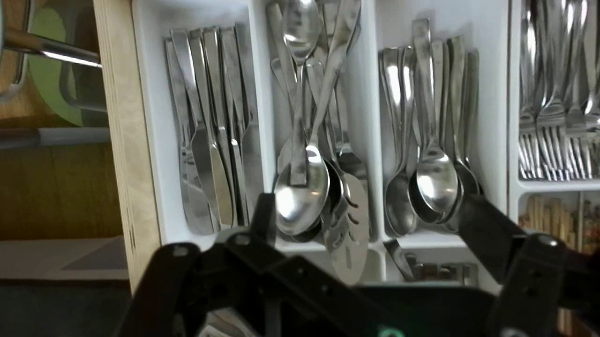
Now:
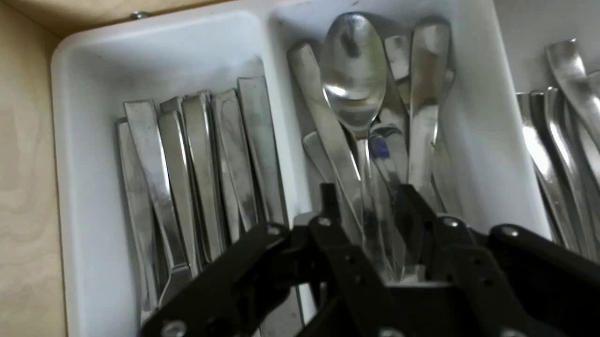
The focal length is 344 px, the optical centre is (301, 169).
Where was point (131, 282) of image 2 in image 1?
[175, 132]
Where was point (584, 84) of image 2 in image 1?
[427, 47]
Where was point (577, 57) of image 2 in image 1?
[429, 29]
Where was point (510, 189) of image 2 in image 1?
[368, 101]
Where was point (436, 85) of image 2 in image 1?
[346, 38]
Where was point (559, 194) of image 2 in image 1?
[399, 106]
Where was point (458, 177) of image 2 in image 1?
[351, 93]
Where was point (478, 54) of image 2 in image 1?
[366, 25]
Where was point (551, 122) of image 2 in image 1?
[405, 67]
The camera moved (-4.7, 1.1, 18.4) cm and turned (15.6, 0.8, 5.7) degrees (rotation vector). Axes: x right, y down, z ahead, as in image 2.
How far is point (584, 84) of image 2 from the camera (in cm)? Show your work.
Same point in image 1: (427, 47)
Lens distortion: small
Corrected for the turn = (427, 47) rotated by (-15.6, -0.8, -5.7) degrees = (407, 135)
Parallax in x = 407 - 584 = -177 px
Pixels from centre = 407 - 301 = 106 px
Depth = (focal length * move right - pixels from centre * move ahead) / parallax = (344 * (-4.7) - 106 * 18.4) / (-177) = (-1616.8 - 1950.4) / (-177) = -3567.2 / (-177) = 20.2 cm
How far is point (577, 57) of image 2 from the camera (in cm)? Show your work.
Same point in image 1: (429, 29)
Lens distortion: small
Corrected for the turn = (429, 29) rotated by (-15.6, -0.8, -5.7) degrees = (406, 119)
Parallax in x = 406 - 577 = -171 px
Pixels from centre = 406 - 301 = 105 px
Depth = (focal length * move right - pixels from centre * move ahead) / parallax = (344 * (-4.7) - 105 * 18.4) / (-171) = (-1616.8 - 1932) / (-171) = -3548.8 / (-171) = 20.8 cm
